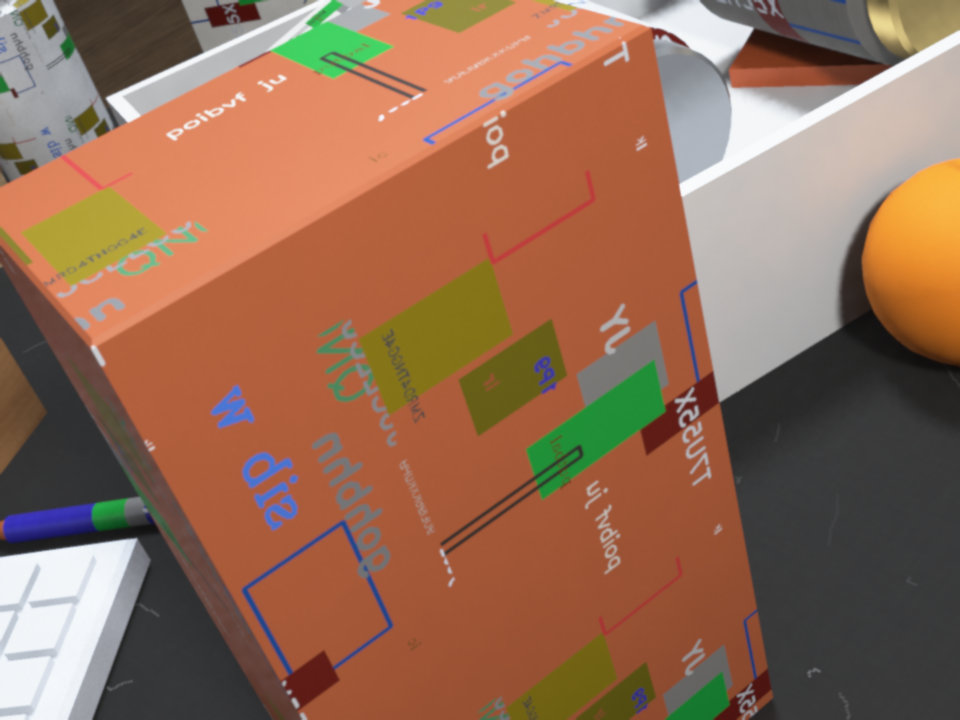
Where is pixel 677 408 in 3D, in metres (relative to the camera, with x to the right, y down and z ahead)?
(0.037, 0.009, 0.227)

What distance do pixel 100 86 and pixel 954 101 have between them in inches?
95.66

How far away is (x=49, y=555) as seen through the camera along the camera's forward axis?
37.8 centimetres

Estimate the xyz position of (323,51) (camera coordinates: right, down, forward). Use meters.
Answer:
(-0.027, -0.054, 0.213)

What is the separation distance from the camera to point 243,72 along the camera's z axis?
0.705 ft

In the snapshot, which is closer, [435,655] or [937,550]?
[435,655]

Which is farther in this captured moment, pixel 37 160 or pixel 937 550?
pixel 37 160

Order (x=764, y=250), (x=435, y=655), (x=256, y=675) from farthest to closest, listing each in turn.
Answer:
(x=764, y=250) > (x=256, y=675) > (x=435, y=655)

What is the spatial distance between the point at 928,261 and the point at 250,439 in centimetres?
22.2

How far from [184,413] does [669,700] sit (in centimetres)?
14.3

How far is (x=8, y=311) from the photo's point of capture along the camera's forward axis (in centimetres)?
54.1

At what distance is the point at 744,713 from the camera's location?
284 millimetres

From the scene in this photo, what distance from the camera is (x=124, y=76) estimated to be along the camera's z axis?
2563 mm

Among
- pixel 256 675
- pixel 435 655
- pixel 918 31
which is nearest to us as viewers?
pixel 435 655

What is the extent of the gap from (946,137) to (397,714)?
0.259 m

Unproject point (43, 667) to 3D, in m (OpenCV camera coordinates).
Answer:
(-0.121, 0.085, 0.336)

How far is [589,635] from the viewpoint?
0.238 m

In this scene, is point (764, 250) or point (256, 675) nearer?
point (256, 675)

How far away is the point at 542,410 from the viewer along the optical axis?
0.678ft

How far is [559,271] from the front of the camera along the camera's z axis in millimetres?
196

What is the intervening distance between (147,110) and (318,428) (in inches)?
14.39

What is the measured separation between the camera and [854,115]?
350 mm

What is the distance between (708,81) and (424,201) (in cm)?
27.8
